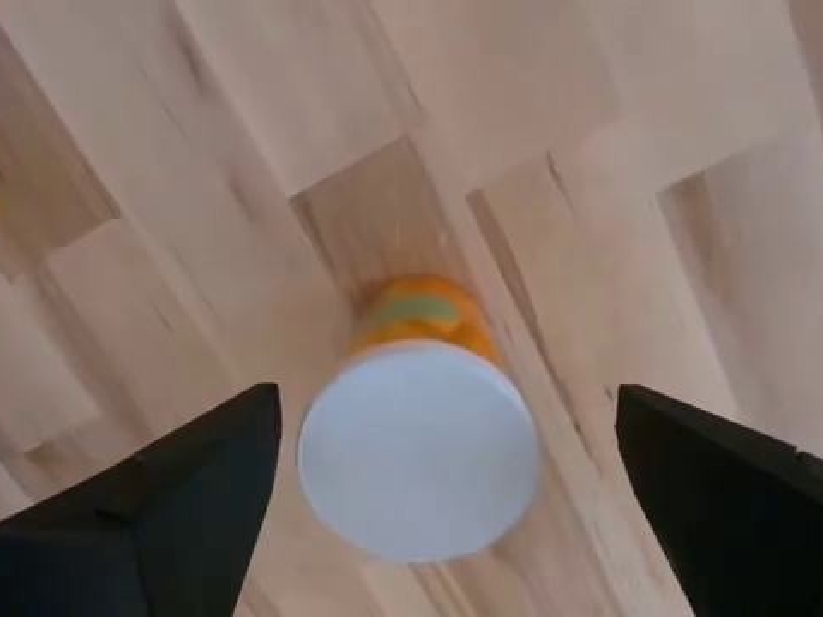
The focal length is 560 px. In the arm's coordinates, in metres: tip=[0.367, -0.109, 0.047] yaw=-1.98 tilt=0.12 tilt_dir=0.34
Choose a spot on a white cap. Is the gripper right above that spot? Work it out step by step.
White cap: at (419, 453)
Spot straight below the gripper: (457, 405)
Error right in the picture: about -0.007 m
Error up in the picture: about -0.004 m
Picture right, in the arm's axes = (cos(yaw), sin(yaw)) = (cos(-1.98), sin(-1.98)) = (-0.398, -0.917)
Picture up, in the arm's axes = (-sin(yaw), cos(yaw)) = (0.917, -0.398)
Move = error right * picture right + error up * picture up = -0.007 * (-0.398, -0.917) + (-0.004) * (0.917, -0.398) = (-0.001, 0.008) m
Goal = tip + move = (0.367, -0.109) + (-0.001, 0.008) = (0.366, -0.101) m
Distance to move = sqrt((-0.001)^2 + 0.008^2) = 0.008 m
Lined up (within 0.02 m)? 0.008 < 0.02, so yes
